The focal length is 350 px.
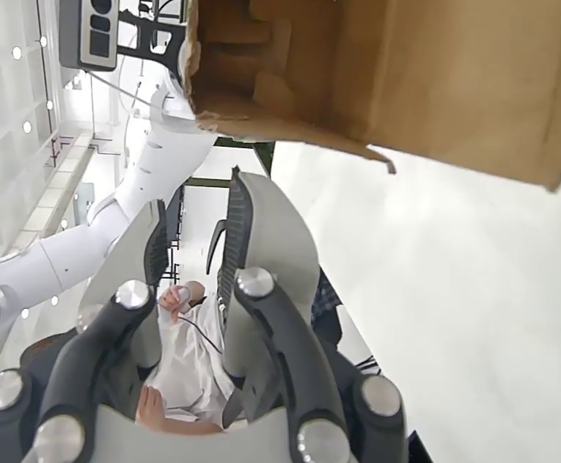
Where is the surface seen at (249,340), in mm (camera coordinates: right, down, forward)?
(-8, 27, 89)

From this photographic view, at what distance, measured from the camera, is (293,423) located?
2.53 inches

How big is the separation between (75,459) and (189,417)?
3.238ft

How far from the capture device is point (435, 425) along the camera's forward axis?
1.048 feet

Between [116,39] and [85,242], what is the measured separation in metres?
0.322

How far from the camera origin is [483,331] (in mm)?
272

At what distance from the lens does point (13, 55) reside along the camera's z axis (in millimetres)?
4433

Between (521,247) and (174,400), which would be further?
(174,400)

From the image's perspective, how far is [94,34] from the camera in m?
0.212

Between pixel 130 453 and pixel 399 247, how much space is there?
1.087ft

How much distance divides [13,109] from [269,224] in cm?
641.5

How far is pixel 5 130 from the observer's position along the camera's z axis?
4409 mm

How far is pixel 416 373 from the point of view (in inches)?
13.40

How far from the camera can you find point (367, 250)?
406mm

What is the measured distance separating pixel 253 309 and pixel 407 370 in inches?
12.38

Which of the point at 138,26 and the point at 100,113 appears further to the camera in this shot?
the point at 100,113

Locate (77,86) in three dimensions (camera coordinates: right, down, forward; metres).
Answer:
(-3.608, -2.600, 5.493)

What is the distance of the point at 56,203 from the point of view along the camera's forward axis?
17.187ft

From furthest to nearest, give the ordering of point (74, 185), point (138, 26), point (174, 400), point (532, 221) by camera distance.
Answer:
point (74, 185)
point (174, 400)
point (138, 26)
point (532, 221)

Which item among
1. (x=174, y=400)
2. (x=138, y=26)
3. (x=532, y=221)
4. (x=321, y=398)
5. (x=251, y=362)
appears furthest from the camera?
(x=174, y=400)

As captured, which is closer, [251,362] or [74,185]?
[251,362]

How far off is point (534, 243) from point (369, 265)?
180 millimetres

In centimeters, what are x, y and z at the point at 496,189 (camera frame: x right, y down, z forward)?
(14.5, -2.8, 25.6)
